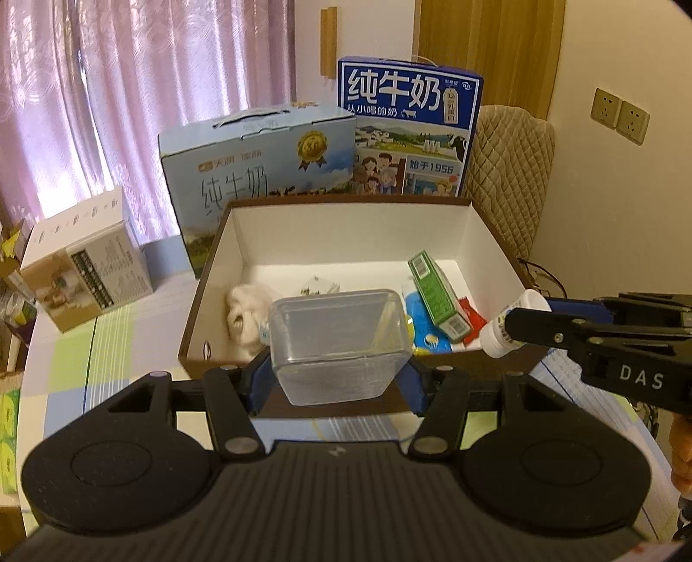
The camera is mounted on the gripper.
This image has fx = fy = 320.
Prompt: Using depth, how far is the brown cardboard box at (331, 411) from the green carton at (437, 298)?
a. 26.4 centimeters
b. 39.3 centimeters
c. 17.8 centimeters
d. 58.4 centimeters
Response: c. 17.8 centimeters

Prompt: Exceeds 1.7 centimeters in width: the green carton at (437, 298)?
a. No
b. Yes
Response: b. Yes

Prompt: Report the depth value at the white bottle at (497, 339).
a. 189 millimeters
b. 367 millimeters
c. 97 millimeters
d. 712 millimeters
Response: a. 189 millimeters

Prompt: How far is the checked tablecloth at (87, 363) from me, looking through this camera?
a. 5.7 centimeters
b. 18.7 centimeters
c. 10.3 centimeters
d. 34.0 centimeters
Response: d. 34.0 centimeters

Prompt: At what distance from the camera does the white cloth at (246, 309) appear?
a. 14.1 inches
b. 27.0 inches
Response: a. 14.1 inches

